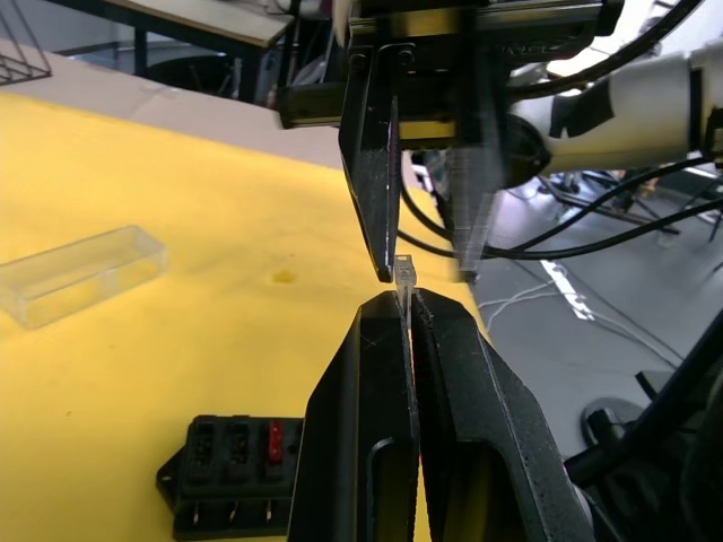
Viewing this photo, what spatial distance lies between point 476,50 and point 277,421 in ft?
0.556

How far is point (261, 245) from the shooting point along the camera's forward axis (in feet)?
1.200

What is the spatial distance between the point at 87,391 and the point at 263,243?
0.179 m

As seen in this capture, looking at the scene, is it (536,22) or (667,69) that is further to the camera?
(667,69)

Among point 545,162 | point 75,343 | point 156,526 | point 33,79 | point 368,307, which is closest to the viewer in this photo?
point 368,307

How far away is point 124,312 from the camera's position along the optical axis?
0.877 feet

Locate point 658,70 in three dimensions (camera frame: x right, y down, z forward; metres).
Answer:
(0.173, -0.117, 0.257)

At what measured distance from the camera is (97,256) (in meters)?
0.283

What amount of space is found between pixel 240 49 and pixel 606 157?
1020mm

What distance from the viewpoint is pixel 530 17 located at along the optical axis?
0.125 m

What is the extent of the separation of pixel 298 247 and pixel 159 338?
0.148 meters

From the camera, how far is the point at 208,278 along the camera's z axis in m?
0.314

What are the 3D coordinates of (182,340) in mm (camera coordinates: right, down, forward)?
(-108, 43, 264)

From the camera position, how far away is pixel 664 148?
0.270 meters

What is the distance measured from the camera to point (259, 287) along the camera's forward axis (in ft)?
1.055

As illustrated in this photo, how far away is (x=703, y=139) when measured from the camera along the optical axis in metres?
0.260

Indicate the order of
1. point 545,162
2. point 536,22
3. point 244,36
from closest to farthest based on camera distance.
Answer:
point 536,22
point 545,162
point 244,36

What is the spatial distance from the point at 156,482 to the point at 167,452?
1.9cm

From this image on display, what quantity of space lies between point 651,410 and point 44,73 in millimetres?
878

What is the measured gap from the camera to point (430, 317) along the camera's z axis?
0.078m

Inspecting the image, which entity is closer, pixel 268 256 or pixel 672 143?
pixel 672 143

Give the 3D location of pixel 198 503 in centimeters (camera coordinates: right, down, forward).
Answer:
(-6.7, 9.5, 17.7)

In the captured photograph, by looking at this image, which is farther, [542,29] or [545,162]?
[545,162]
